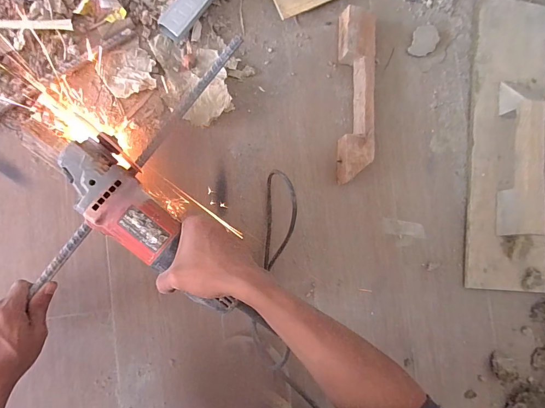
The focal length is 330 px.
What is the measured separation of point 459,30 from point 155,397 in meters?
0.762

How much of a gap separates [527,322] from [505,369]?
98 millimetres

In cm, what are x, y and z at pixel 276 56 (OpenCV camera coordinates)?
(0.4, -22.8, 53.0)

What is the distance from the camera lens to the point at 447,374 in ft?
1.803

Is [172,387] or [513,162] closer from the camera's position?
[172,387]

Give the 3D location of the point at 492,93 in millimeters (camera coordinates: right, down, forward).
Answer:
(371, -186, 602)

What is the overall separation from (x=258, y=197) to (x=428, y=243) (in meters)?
0.289

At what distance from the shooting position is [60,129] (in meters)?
0.442

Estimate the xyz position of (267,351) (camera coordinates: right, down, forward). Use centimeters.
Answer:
(-0.7, 20.2, 44.5)

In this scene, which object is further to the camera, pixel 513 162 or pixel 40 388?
pixel 513 162

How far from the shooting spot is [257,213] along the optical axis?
0.496 meters

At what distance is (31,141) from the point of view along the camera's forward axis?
1.305 ft

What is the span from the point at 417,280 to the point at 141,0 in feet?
1.951

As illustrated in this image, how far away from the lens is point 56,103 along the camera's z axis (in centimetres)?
44.3

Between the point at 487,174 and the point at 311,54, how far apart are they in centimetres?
35.4

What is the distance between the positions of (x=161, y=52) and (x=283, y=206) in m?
0.286

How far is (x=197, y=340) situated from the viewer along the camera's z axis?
0.466m

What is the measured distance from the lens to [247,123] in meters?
0.513

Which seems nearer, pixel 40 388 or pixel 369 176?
pixel 40 388

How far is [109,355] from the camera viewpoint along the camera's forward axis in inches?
16.91

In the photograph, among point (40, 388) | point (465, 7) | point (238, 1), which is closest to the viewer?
point (40, 388)

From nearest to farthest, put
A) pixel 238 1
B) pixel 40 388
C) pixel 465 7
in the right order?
pixel 40 388 → pixel 238 1 → pixel 465 7

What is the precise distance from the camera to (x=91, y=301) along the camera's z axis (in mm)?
431
